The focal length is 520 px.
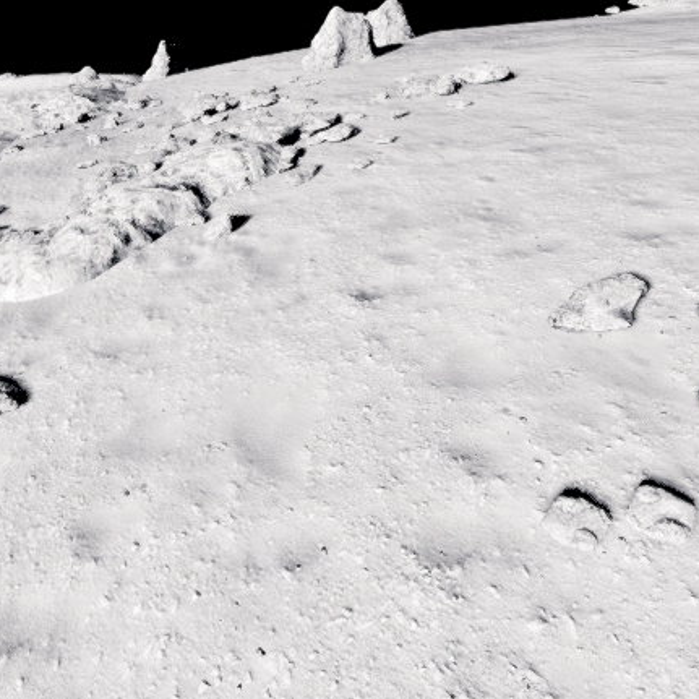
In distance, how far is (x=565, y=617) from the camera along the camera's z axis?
4.34 metres

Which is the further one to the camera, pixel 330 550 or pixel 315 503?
pixel 315 503

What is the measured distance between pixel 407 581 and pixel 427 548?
1.17 feet

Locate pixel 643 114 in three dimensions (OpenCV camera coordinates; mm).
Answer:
(6594, -5346, 12451)

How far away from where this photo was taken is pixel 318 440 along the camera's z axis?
19.7 feet

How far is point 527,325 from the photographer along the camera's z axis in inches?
278

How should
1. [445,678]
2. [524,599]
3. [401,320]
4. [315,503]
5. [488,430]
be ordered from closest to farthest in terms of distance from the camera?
[445,678] → [524,599] → [315,503] → [488,430] → [401,320]

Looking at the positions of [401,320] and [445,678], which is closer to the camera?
[445,678]

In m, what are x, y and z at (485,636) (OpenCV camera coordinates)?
(1.07, 2.30, 4.29)

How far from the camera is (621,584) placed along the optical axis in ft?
14.7

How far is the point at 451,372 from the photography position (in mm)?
6579

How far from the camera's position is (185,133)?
58.1ft

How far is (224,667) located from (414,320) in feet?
15.9

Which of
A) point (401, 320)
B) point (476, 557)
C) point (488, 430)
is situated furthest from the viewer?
point (401, 320)

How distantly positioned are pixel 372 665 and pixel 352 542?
3.49ft

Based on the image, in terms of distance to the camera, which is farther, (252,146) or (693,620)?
(252,146)

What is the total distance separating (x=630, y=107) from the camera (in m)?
12.9

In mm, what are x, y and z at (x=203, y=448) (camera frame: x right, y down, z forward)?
(-1777, 1193, 6126)

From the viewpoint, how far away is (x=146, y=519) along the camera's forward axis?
5.46 meters

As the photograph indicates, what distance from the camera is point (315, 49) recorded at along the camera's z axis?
2345 centimetres

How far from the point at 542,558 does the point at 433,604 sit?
3.40ft

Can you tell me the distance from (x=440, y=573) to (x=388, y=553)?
0.48m

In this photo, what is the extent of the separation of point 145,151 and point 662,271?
14484 mm
